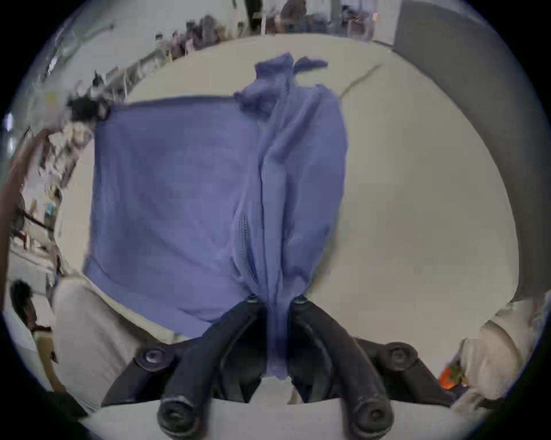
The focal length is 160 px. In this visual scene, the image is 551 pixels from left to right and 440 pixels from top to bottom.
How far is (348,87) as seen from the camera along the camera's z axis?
242mm

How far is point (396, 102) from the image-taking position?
22.1 cm
